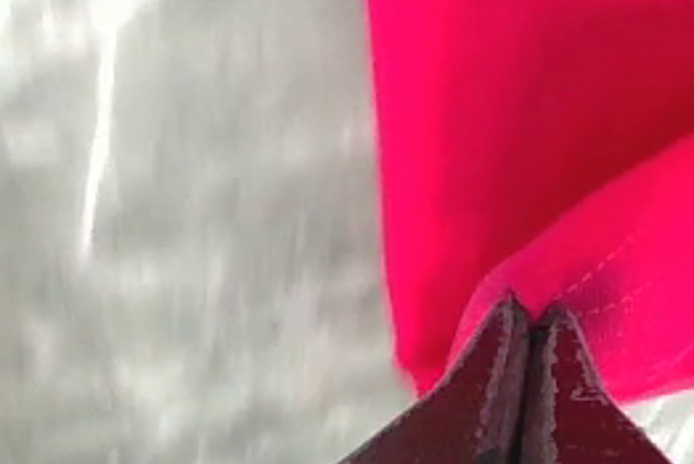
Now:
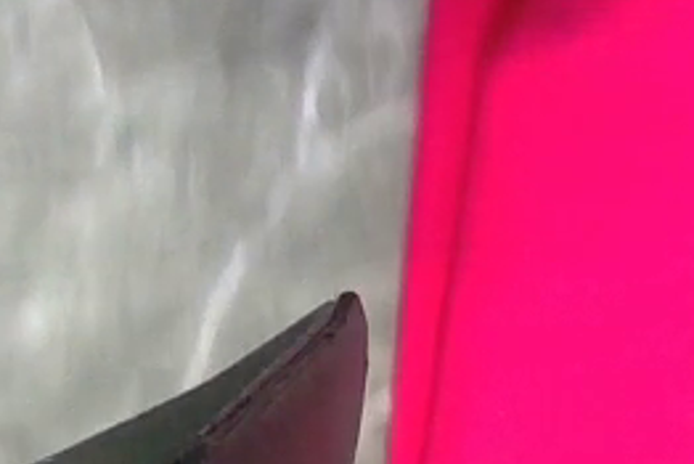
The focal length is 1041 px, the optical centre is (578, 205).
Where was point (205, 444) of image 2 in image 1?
on the gripper
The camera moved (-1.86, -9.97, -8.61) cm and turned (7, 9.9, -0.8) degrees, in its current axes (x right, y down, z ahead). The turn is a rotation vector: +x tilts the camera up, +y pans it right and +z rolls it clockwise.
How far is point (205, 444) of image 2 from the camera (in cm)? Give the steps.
Same point in image 1: it moves with the camera, so can't triangulate
Depth ≈ 9.3 cm
